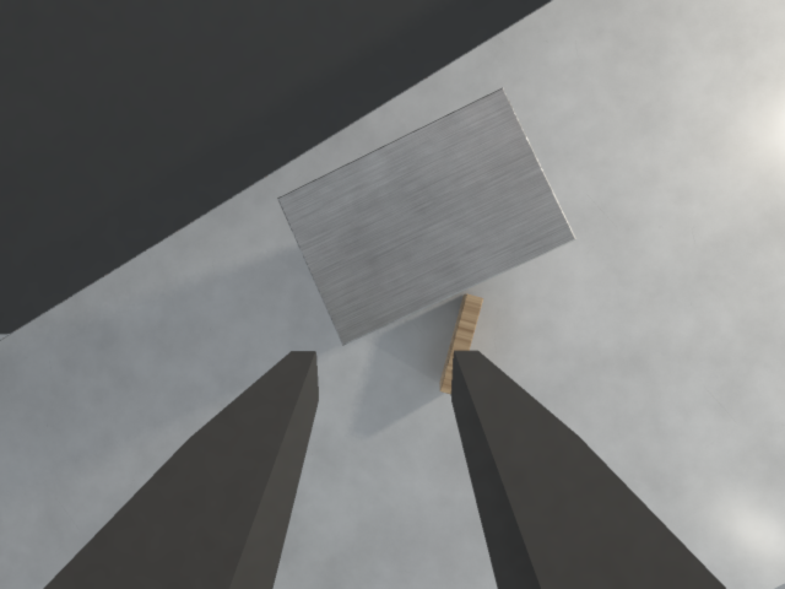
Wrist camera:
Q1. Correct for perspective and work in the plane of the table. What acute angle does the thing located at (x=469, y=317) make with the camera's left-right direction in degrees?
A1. 75°

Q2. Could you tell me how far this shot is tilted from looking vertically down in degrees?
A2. 6°

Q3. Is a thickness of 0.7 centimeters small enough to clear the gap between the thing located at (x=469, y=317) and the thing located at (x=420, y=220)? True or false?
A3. False

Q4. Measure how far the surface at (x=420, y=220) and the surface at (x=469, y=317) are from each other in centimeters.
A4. 18.2 centimeters

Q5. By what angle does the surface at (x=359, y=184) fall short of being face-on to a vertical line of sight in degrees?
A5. 0°

